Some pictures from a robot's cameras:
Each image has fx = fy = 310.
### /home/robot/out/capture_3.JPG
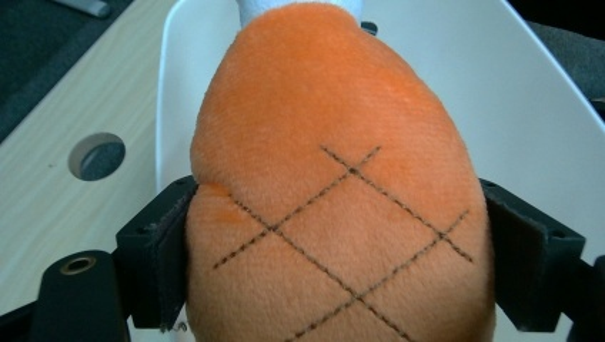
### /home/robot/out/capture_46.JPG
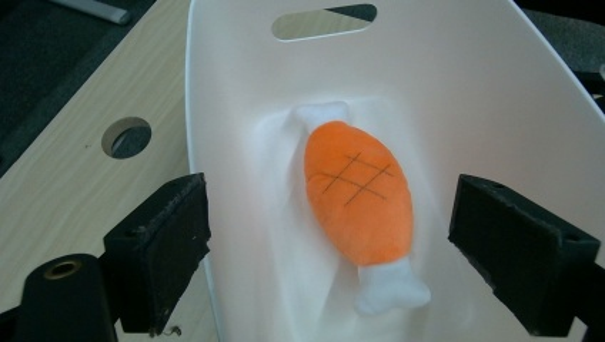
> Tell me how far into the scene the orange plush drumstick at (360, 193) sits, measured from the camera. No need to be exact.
about 23 cm
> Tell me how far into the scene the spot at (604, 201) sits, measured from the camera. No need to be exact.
about 15 cm
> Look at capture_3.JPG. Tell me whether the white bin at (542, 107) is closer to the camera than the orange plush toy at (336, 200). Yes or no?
no
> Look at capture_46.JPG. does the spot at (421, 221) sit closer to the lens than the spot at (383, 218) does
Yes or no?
no
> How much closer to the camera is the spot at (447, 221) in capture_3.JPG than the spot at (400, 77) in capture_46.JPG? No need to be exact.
22 cm
